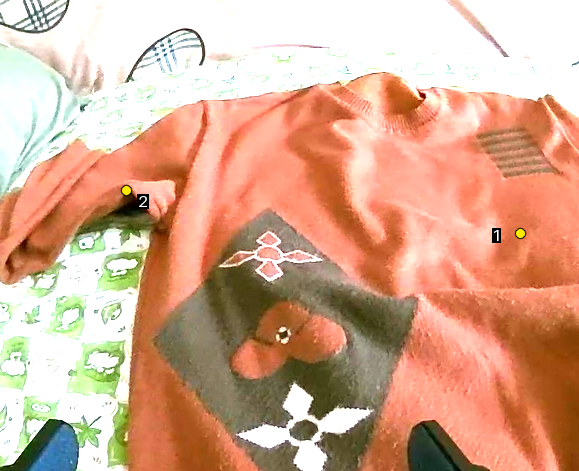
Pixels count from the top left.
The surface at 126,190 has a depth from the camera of 30 centimeters.
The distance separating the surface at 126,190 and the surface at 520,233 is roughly 33 centimeters.
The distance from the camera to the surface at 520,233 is 31 centimeters.
